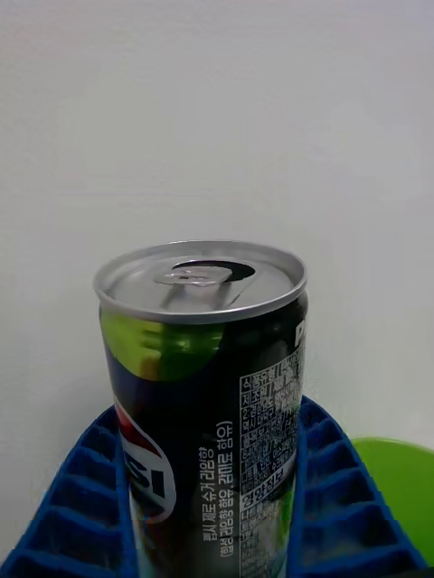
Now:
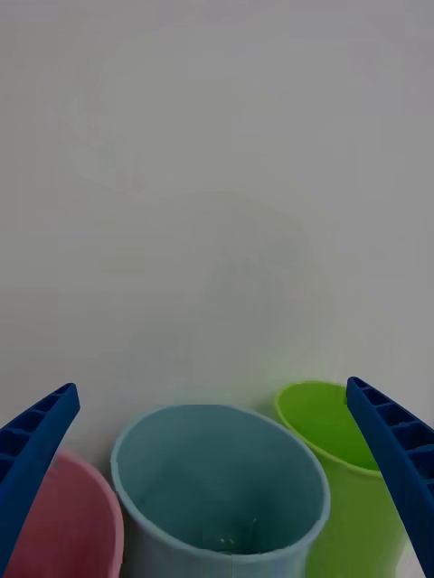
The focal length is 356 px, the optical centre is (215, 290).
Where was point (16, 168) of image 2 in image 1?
out of view
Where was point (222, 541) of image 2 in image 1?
out of view
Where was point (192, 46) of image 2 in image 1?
out of view
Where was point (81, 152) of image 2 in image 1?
out of view
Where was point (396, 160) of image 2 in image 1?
out of view
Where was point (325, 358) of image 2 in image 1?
[364, 403]
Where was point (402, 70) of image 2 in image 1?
out of view
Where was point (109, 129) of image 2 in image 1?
out of view
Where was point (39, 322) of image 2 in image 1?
out of view
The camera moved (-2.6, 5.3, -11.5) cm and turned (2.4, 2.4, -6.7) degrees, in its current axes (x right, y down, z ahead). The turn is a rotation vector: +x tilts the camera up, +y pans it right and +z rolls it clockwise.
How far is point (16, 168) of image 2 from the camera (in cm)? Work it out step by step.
Same point in image 1: out of view, so can't triangulate
Estimated depth ≈ 23.3 cm
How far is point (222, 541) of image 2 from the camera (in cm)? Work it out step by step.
Same point in image 1: out of view, so can't triangulate
Estimated depth ≈ 36.5 cm
